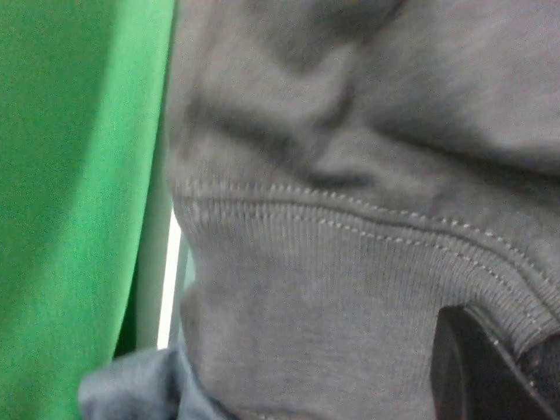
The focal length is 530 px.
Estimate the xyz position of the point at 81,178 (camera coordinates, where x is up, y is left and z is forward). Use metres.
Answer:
(0.009, 0.060, 0.161)

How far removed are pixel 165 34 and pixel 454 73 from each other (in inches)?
3.45

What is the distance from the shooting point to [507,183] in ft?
0.373

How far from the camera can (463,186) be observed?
0.379 feet

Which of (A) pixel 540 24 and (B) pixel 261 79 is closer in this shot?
(A) pixel 540 24

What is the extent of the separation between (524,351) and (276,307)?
5.8cm

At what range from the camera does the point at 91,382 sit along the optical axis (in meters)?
0.161

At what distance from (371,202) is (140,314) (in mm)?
97

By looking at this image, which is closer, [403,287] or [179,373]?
[403,287]

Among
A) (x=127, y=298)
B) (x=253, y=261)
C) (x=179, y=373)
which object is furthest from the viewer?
(x=127, y=298)

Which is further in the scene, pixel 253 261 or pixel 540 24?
pixel 253 261

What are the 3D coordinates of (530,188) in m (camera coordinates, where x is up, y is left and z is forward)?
(0.005, -0.054, 0.112)

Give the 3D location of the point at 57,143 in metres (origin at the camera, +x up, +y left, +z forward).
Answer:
(0.019, 0.064, 0.155)

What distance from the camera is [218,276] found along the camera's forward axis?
135 millimetres

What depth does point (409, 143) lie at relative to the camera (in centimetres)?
12.1

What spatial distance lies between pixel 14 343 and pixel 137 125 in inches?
2.98

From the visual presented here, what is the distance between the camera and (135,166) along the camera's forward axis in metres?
0.169

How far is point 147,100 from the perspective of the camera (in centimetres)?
16.6

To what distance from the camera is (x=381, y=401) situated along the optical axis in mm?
130

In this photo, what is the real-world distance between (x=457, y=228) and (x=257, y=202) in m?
0.046

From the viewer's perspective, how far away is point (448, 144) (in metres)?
0.117

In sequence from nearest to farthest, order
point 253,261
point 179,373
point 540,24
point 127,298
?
point 540,24 → point 253,261 → point 179,373 → point 127,298

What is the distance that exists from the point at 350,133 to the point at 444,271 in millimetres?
38
